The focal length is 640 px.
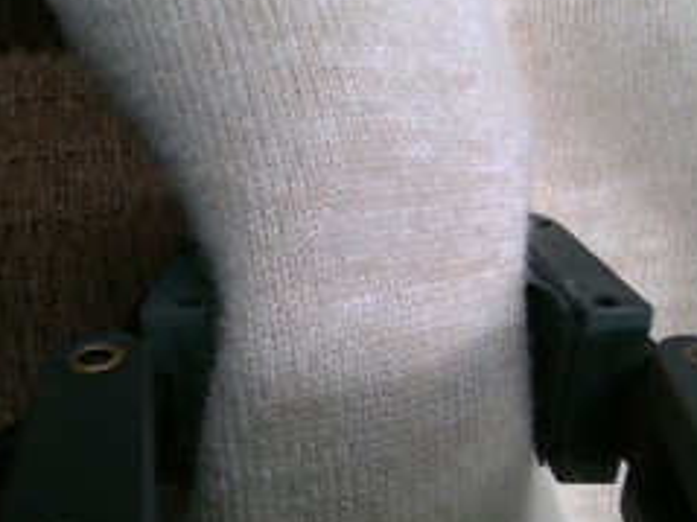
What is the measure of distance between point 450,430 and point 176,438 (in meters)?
0.034

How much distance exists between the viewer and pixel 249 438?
7.4cm

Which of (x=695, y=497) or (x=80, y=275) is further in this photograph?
(x=80, y=275)

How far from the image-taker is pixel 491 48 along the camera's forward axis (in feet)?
0.308

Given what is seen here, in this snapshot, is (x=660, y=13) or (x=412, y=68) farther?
(x=660, y=13)

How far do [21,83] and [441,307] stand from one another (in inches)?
9.07

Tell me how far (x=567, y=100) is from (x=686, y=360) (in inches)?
3.06

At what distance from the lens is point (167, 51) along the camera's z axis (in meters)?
0.075

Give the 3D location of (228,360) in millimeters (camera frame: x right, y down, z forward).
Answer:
(-14, 12, 76)

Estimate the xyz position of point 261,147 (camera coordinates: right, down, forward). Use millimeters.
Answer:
(-11, -14, 76)

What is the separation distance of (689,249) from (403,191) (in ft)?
0.277

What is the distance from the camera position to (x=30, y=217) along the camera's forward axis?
23.6cm

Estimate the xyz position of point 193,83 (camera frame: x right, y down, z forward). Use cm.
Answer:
(-1.9, -2.1, 7.5)

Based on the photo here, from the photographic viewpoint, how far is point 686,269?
136 mm

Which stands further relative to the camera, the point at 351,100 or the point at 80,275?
the point at 80,275

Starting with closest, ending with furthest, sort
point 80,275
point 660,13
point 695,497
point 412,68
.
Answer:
point 695,497, point 412,68, point 660,13, point 80,275

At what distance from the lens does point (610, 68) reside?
13.4cm

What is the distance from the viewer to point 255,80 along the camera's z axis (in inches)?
2.95

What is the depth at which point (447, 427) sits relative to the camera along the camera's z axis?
79mm

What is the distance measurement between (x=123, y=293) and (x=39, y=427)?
0.191 meters

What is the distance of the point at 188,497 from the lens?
0.077 metres

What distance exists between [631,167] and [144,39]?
10.3 centimetres

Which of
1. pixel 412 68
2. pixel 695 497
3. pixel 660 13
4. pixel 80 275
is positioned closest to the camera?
pixel 695 497
